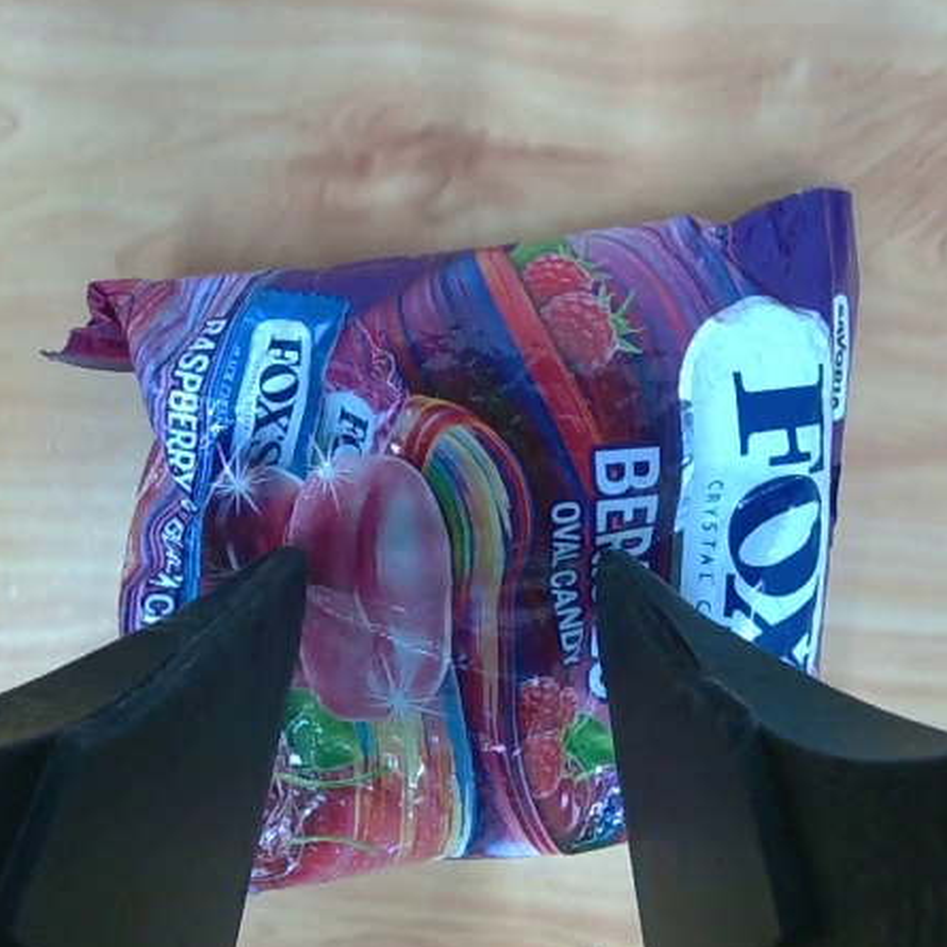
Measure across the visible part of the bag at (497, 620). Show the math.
Actual size ≈ 11.0 cm
Edge pixels: (450, 254), (527, 853)
Size in the image = √((527 − 450)² + (853 − 254)²) = 604 px
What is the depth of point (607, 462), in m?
0.14
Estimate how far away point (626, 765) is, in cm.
12.2
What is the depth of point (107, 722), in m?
0.07
